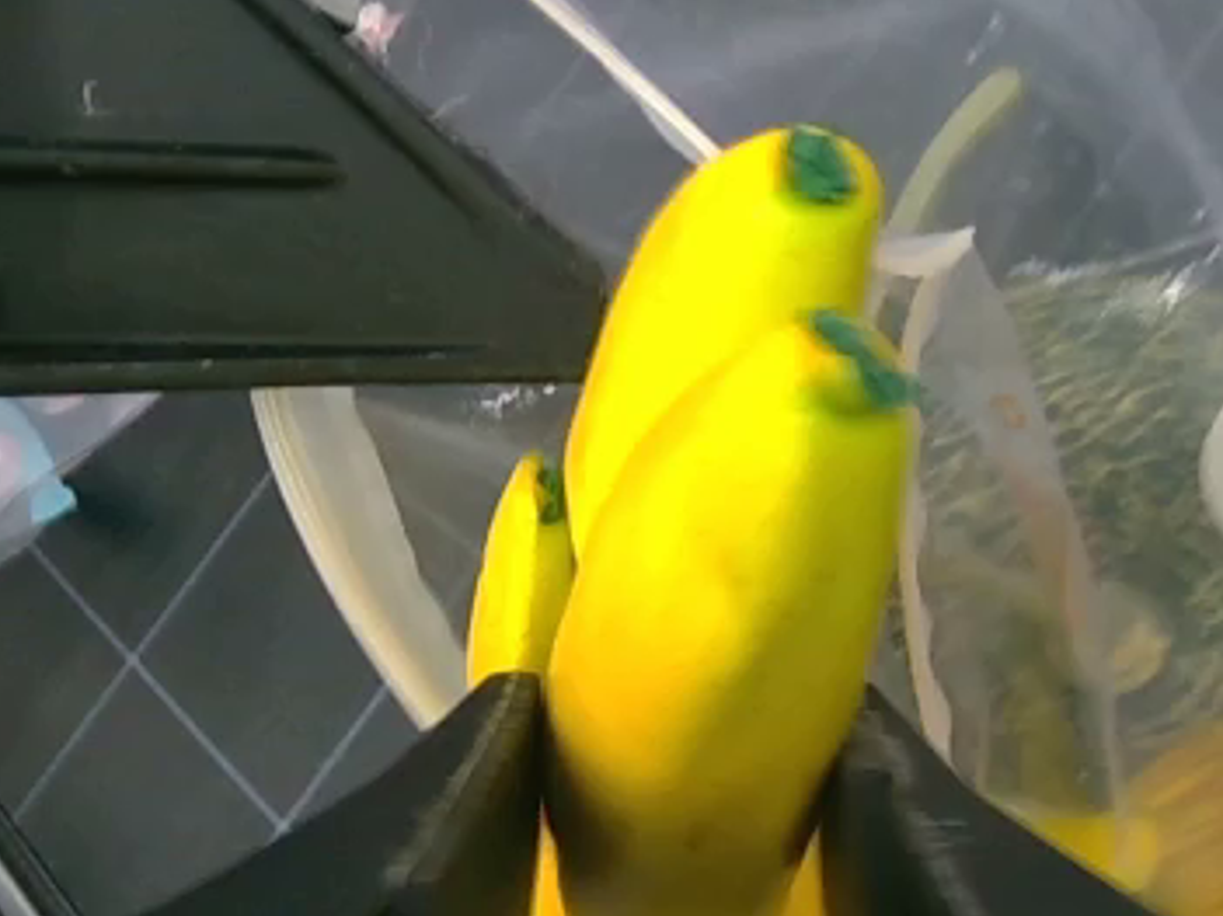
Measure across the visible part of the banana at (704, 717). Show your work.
Real span ≈ 2.6 cm
Opposite edges: (549, 703), (844, 731)
Span in the image = √((844 − 549)² + (731 − 703)²) = 296 px
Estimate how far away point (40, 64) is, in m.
0.144
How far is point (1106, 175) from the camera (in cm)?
35.7
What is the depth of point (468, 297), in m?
0.159
